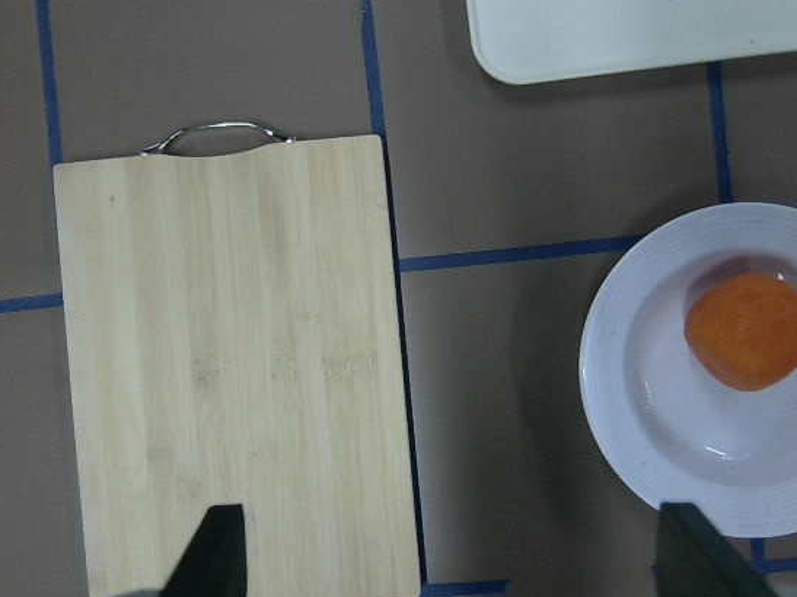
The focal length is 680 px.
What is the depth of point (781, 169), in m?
0.475
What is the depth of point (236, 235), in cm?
48.5
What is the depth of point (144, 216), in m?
0.488
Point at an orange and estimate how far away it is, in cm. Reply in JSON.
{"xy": [749, 328], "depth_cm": 41.0}
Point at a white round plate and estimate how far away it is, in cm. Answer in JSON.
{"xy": [762, 459], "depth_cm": 46.5}
